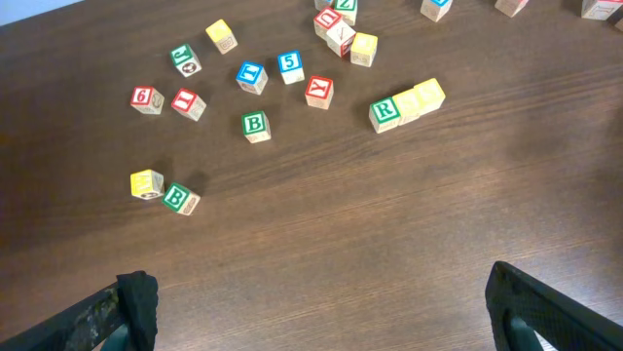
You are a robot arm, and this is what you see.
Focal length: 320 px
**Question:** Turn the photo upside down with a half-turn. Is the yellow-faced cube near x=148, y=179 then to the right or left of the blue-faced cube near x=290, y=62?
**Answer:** Right

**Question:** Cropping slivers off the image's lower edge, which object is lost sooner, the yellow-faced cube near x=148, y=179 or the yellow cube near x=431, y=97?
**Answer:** The yellow-faced cube

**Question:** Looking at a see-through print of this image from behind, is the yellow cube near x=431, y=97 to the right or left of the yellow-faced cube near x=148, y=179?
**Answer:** Left

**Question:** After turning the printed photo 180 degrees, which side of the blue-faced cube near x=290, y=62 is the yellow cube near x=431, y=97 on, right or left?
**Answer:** Left

